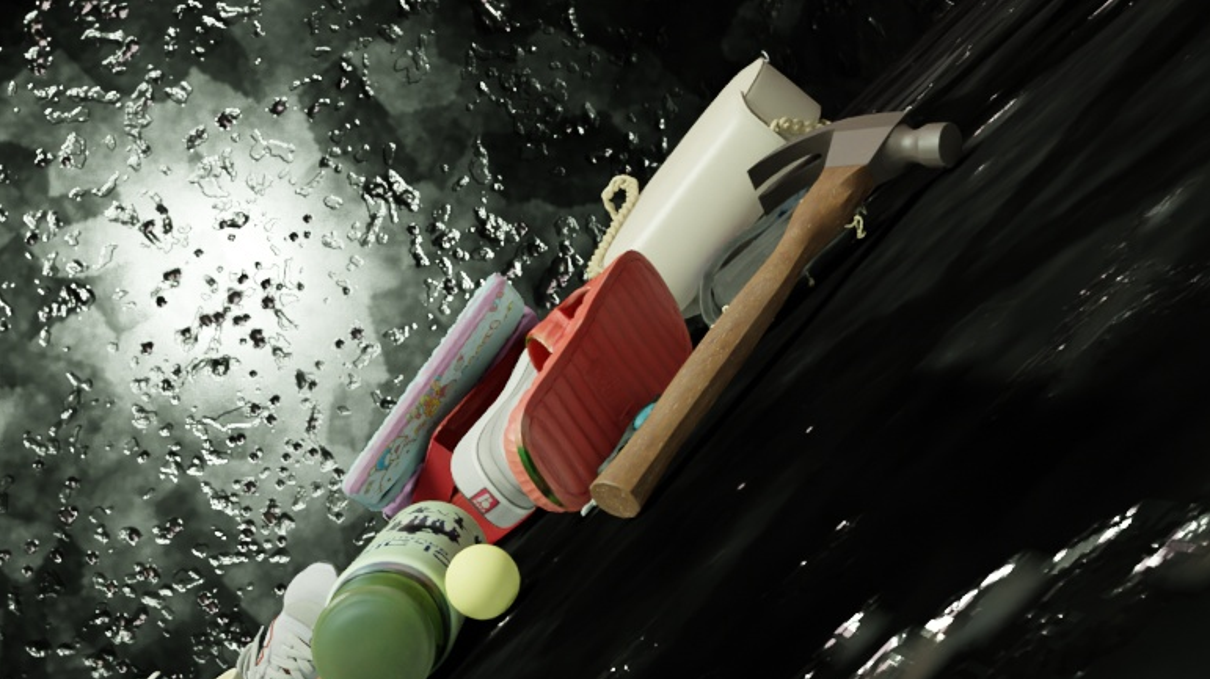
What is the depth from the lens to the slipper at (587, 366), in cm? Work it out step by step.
Edge pixels: (660, 275), (516, 482)
Actual size across the line of sight ~ 16.4 cm
Size in the image = sqrt((660 - 516)**2 + (482 - 275)**2) = 252 px
Focal length ~ 1440 px
Depth = focal length * actual size / size in the image = 1440 * 16.4 / 252 = 93.7 cm
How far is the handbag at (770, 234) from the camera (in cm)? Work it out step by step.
Edge pixels: (697, 308), (860, 211)
Actual size across the line of sight ~ 11.8 cm
Size in the image = sqrt((860 - 697)**2 + (308 - 211)**2) = 190 px
Depth = focal length * actual size / size in the image = 1440 * 11.8 / 190 = 89.4 cm
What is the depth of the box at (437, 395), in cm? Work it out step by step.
Edge pixels: (517, 291), (363, 506)
Actual size across the line of sight ~ 21.9 cm
Size in the image = sqrt((517 - 363)**2 + (506 - 291)**2) = 264 px
Depth = focal length * actual size / size in the image = 1440 * 21.9 / 264 = 119.5 cm
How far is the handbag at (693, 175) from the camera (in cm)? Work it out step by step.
Edge pixels: (587, 274), (819, 105)
Actual size across the line of sight ~ 22.7 cm
Size in the image = sqrt((819 - 587)**2 + (274 - 105)**2) = 287 px
Depth = focal length * actual size / size in the image = 1440 * 22.7 / 287 = 113.9 cm
